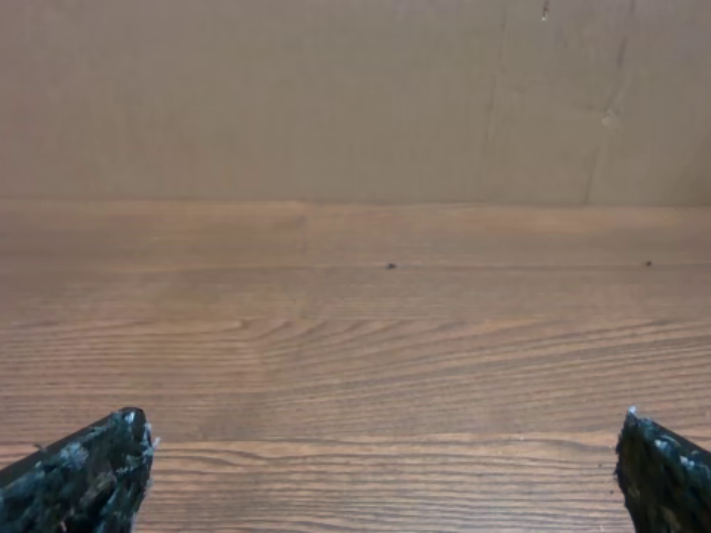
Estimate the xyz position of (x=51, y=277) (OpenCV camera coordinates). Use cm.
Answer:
(-27.7, 1.0, 46.0)

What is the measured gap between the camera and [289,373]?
13.50 inches

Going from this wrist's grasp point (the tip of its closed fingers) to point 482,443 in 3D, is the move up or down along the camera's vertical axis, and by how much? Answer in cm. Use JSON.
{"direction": "down", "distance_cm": 7.4}

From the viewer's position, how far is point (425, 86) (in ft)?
1.824

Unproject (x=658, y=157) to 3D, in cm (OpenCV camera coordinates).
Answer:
(39.0, -14.1, 58.8)

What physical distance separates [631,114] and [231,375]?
546mm

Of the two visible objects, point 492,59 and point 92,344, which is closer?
point 92,344

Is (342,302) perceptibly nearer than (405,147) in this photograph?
Yes

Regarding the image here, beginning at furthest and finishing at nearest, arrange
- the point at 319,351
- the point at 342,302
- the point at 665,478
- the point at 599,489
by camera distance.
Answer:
1. the point at 342,302
2. the point at 319,351
3. the point at 599,489
4. the point at 665,478

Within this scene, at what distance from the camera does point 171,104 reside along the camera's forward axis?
0.575 meters

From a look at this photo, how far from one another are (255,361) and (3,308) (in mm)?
231

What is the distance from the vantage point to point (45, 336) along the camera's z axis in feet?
1.262

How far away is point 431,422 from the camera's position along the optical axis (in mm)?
302

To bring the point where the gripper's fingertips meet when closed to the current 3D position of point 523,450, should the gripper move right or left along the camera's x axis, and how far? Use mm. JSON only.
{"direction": "right", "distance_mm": 94}

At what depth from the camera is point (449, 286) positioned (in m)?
0.435

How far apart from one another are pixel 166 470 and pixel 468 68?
495mm

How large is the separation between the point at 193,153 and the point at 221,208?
0.077 meters

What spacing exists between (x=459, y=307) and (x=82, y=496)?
354 mm

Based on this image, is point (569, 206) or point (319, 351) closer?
point (319, 351)

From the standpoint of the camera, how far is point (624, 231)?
52.6 centimetres

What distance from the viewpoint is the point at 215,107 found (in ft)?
1.886

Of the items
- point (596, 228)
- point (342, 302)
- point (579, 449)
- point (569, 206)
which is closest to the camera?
point (579, 449)

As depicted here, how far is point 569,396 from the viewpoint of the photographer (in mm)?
316

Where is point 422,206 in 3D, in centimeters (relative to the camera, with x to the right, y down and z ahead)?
(8.4, -7.4, 59.3)

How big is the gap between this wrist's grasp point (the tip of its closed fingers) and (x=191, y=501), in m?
0.212

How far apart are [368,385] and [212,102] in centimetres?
40.3

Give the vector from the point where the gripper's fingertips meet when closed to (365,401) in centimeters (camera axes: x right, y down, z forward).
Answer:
(0.0, 5.6, 22.4)
